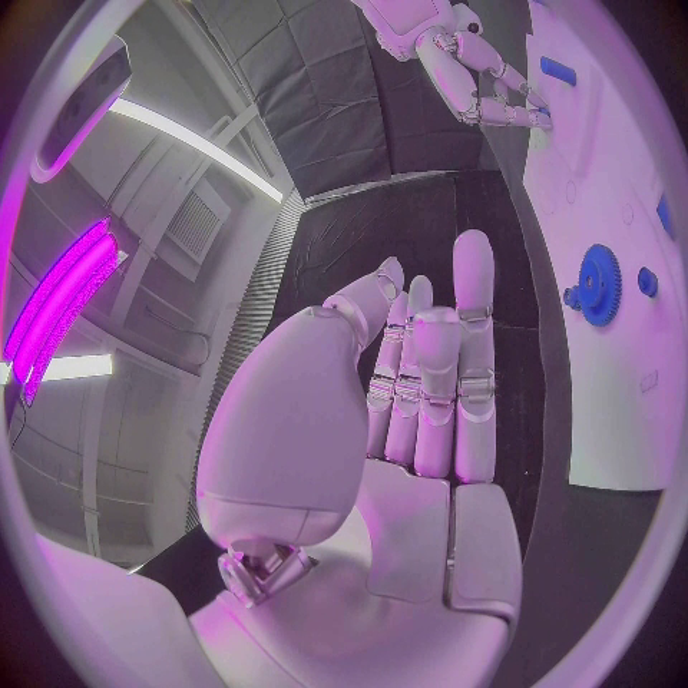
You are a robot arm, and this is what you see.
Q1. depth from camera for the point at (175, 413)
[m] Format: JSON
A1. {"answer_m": 1.38}

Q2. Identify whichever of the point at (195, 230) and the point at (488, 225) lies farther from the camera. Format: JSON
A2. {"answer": "point at (195, 230)"}

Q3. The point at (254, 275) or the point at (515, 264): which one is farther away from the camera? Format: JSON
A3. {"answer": "point at (254, 275)"}

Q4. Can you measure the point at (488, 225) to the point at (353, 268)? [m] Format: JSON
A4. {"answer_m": 0.74}

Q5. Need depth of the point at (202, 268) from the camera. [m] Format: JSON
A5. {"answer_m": 1.62}

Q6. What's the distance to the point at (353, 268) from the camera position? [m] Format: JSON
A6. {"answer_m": 1.06}

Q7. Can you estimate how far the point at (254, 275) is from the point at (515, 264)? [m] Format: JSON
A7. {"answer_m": 1.90}

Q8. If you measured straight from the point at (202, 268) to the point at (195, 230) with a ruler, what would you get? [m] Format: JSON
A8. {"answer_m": 0.33}

